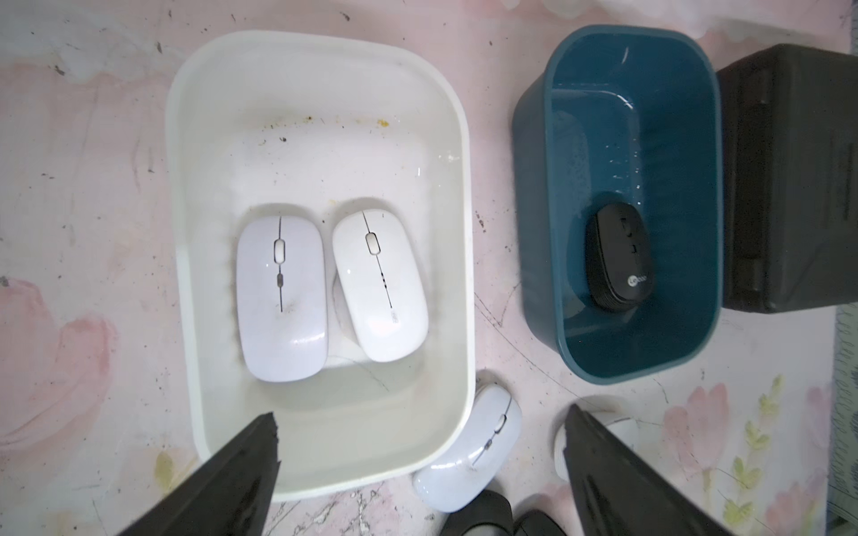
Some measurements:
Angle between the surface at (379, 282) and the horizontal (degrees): 7 deg
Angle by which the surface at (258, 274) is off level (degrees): 11 deg
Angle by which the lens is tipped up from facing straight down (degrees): 17 deg
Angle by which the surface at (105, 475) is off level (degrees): 0 deg
